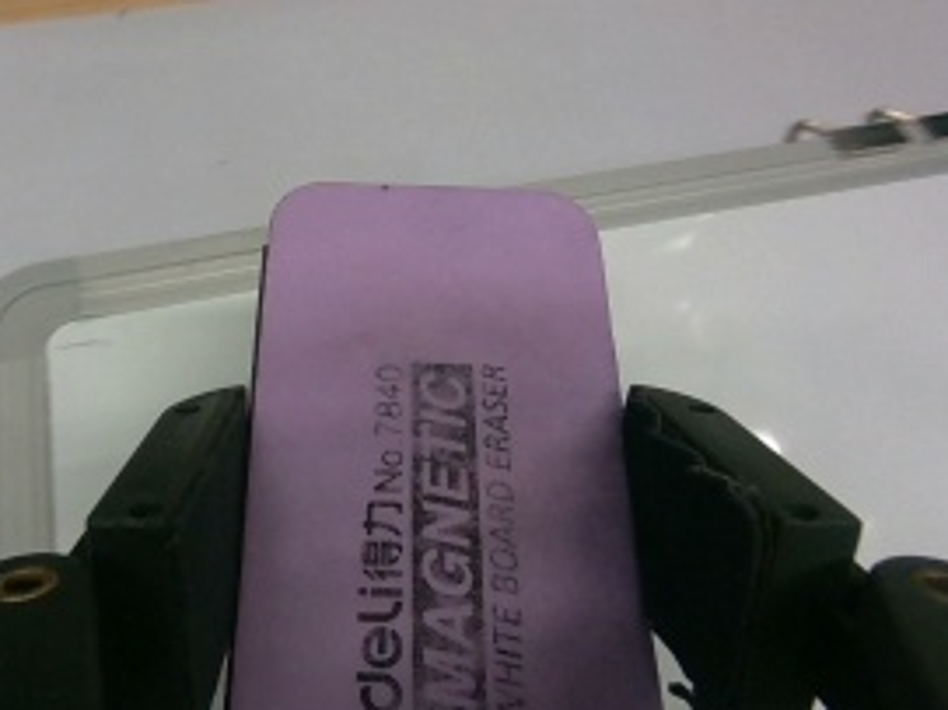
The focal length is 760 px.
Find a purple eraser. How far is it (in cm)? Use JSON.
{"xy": [449, 708], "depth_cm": 7.7}
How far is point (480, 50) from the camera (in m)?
0.228
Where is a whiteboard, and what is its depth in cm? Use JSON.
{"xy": [876, 316], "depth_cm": 17.1}
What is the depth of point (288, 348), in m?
0.095
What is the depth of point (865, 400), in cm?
16.0
